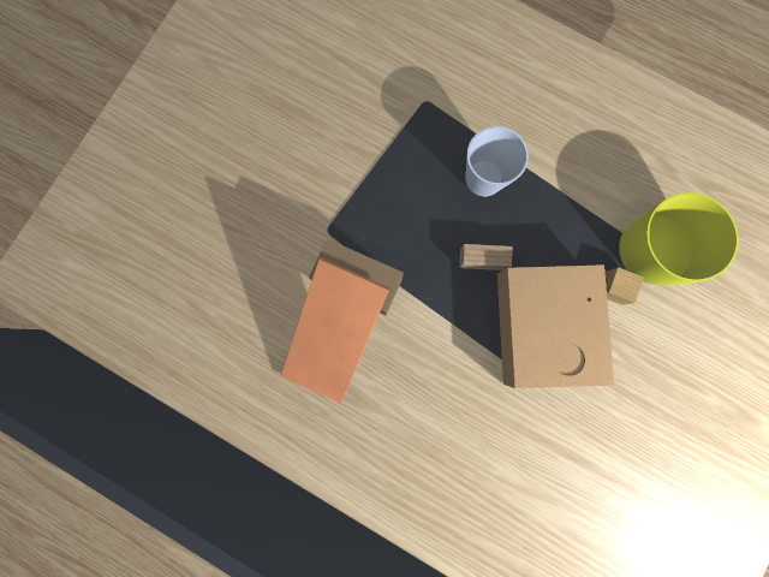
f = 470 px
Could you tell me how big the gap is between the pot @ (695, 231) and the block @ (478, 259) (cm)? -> 17.3
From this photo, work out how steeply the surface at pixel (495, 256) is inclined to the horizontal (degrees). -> 0
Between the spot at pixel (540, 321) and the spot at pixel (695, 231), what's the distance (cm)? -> 29.6
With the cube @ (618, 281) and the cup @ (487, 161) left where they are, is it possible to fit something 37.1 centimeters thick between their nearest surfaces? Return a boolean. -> False
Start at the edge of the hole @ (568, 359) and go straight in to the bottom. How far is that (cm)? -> 0.4
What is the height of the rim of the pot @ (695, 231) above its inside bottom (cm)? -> 8.7
